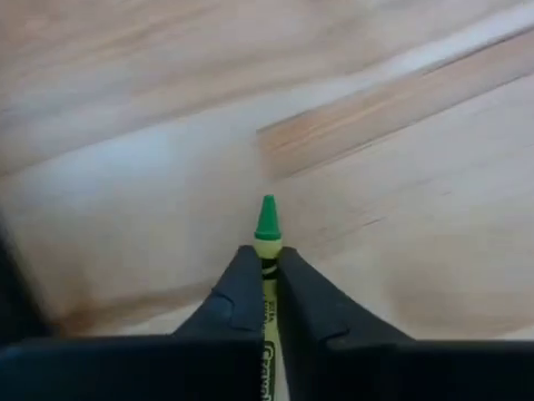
TCP vertical move in camera frame for the green crayon at <268, 227>: up
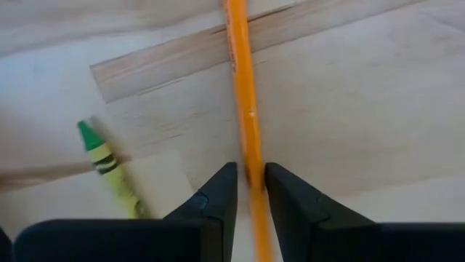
TCP vertical move in camera frame for the orange pencil at <243, 109>: up
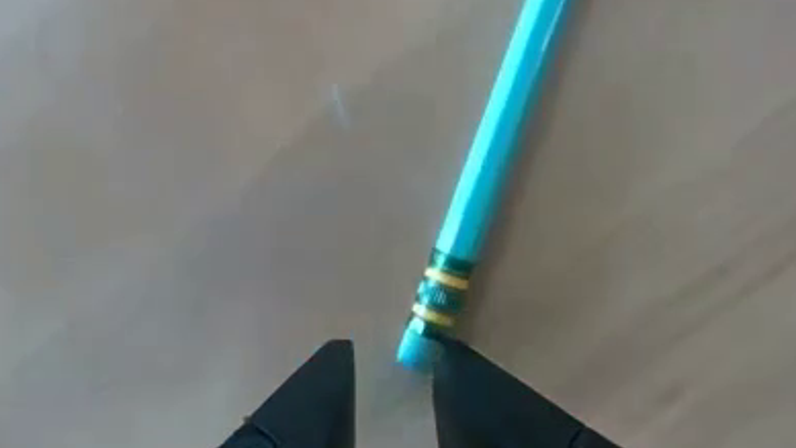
TCP vertical move in camera frame for the teal pencil at <512, 91>: up
